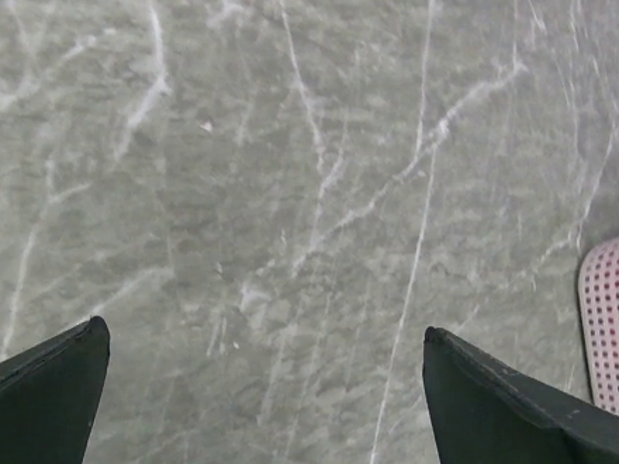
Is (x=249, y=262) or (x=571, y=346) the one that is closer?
(x=249, y=262)

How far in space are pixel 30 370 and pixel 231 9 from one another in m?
0.376

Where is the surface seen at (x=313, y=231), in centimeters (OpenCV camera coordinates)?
(0.2, 0.0, 43.3)

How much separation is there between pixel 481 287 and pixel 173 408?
0.308 m

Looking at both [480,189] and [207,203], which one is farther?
[480,189]

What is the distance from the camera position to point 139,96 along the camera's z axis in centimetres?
37.6

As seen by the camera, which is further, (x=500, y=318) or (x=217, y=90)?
(x=500, y=318)

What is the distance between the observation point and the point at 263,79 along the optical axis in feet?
1.408

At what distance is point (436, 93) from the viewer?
52.5cm

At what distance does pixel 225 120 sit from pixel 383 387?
24.5 centimetres

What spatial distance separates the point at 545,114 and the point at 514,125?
0.055 m

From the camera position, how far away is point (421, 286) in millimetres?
483

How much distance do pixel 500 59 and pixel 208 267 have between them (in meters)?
0.384

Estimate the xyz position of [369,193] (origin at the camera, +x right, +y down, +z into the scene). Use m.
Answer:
(0.049, -0.032, 0.467)

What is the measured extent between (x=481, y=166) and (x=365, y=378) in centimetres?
24.2

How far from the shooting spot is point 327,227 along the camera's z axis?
17.33 inches

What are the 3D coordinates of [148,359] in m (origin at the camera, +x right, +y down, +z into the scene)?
(-0.106, 0.084, 0.353)

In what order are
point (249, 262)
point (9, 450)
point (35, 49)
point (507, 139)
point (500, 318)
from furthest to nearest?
point (507, 139) > point (500, 318) > point (249, 262) > point (35, 49) > point (9, 450)

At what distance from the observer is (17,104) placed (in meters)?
0.334

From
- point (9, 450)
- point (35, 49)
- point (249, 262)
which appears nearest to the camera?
point (9, 450)

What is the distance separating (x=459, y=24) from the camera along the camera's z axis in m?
0.554

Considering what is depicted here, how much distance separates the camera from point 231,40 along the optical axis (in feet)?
1.378

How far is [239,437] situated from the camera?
1.237 ft
